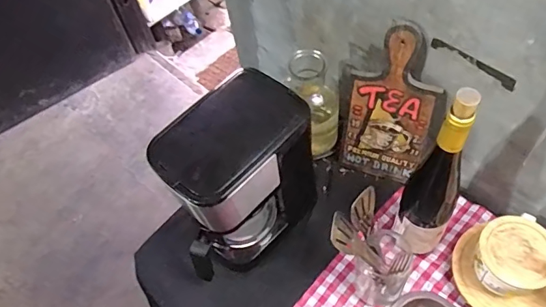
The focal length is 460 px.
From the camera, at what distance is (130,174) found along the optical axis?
5.635ft

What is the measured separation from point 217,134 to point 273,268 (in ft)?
0.92

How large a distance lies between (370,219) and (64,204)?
1.34 metres

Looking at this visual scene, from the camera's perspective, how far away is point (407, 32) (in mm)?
627

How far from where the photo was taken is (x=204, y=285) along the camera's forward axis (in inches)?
29.25

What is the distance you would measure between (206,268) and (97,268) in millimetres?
941

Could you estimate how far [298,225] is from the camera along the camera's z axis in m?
0.78

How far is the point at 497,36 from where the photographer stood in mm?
541

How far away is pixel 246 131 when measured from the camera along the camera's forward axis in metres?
0.58

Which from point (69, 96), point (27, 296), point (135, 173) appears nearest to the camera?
point (27, 296)

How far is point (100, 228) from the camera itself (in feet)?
5.21

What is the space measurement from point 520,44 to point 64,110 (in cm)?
177.3

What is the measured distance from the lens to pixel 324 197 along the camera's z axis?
0.81m

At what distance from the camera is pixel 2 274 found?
59.36 inches

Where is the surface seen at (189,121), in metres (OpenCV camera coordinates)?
(-0.106, -0.041, 0.593)

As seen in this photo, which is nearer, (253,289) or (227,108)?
(227,108)

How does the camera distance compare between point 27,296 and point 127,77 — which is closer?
point 27,296

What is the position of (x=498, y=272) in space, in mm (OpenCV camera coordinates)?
(298, 156, 597)

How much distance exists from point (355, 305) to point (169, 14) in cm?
206.7

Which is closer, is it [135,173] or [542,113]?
[542,113]

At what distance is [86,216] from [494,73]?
1.42 m

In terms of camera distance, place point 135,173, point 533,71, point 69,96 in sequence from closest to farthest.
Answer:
1. point 533,71
2. point 135,173
3. point 69,96

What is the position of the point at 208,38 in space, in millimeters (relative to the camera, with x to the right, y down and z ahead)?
(-335, -606, 2398)
